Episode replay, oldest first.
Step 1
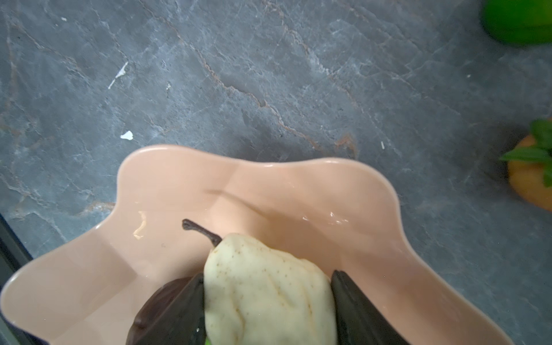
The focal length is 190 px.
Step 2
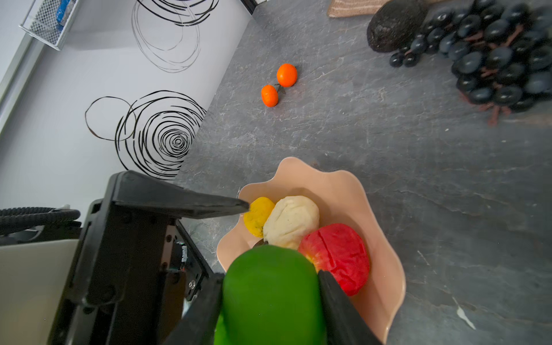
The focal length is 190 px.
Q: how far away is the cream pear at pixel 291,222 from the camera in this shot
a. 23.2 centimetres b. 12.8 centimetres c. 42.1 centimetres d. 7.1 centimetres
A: a.
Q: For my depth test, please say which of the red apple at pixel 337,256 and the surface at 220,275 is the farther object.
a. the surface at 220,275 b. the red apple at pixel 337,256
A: b.
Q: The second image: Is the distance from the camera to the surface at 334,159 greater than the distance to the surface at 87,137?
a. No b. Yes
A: a.
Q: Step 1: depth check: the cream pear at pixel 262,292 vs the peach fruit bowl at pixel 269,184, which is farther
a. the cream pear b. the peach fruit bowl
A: b.
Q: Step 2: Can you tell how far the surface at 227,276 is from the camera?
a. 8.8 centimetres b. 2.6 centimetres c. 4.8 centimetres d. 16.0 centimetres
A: a.
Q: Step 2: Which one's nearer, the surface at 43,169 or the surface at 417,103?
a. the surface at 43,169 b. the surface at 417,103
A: b.
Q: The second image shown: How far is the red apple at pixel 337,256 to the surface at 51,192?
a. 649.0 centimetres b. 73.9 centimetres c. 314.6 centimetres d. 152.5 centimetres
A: b.
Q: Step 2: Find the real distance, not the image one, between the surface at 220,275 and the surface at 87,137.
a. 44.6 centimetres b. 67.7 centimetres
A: b.
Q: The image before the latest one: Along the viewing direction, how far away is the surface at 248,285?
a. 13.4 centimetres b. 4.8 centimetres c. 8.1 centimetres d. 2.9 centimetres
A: c.
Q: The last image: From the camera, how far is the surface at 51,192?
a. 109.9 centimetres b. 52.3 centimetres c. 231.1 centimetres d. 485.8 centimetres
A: b.
